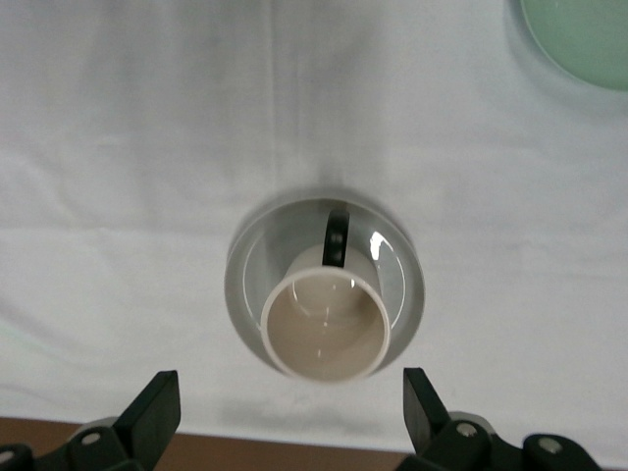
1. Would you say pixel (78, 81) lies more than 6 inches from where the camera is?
yes
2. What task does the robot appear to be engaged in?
The robot appears to be handling tableware on a cloth-covered surface.
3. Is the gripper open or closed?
The gripper is open.
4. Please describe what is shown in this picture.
A cream-coloured mug with a dark handle rests on a gray dish on a white cloth, with part of a green dish at the upper right and two black gripper fingers at the bottom.
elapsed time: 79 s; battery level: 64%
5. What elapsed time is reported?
The reported elapsed time is 79 seconds.
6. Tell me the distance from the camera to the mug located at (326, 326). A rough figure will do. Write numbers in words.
fourteen inches
